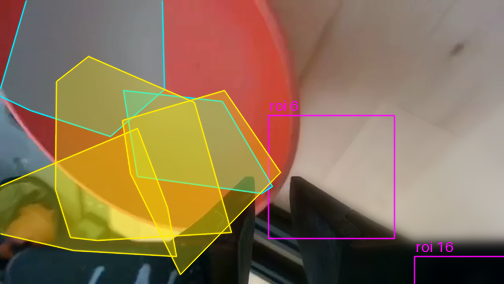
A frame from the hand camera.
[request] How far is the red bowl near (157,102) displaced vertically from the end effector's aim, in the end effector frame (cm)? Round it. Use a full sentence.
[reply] In the wrist camera image, the vertical offset of the red bowl near (157,102) from the gripper's pointing line is 2 centimetres up.
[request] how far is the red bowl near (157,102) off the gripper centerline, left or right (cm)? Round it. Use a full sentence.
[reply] The horizontal offset in the image from the tool tip to the red bowl near (157,102) is 8 centimetres left.
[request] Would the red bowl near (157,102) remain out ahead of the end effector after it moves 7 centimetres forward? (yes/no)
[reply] yes
